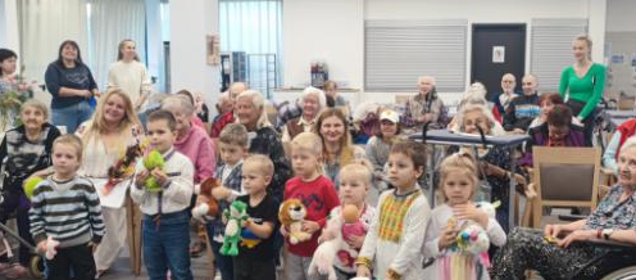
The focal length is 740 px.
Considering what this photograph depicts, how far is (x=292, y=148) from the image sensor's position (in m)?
3.39

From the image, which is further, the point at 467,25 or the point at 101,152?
the point at 467,25

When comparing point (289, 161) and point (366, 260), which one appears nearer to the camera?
point (366, 260)

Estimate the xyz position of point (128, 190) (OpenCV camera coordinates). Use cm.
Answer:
(-117, 31, 460)

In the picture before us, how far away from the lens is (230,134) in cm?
378

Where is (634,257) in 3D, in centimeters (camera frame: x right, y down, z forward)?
(132, 49, 311)

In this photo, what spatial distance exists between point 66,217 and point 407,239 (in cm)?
171

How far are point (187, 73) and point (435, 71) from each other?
17.9 ft

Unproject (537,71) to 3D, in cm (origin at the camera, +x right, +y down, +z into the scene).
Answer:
(382, -119, 1293)

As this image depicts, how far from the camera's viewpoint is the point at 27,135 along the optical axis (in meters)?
4.80

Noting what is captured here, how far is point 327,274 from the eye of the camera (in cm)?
314

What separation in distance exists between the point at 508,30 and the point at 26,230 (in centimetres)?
999

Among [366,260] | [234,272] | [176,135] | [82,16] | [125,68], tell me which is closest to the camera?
[366,260]

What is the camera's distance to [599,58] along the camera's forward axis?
41.6ft

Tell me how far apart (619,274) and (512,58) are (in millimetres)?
10401

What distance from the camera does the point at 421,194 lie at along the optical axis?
118 inches

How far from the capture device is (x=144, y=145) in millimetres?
4469

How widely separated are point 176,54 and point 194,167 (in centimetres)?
526

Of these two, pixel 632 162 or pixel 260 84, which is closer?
pixel 632 162

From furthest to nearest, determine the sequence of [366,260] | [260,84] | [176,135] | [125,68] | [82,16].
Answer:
[260,84]
[82,16]
[125,68]
[176,135]
[366,260]

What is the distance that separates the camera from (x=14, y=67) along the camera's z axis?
6667 millimetres

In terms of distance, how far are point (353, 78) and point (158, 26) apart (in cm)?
422

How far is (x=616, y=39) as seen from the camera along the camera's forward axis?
13487mm
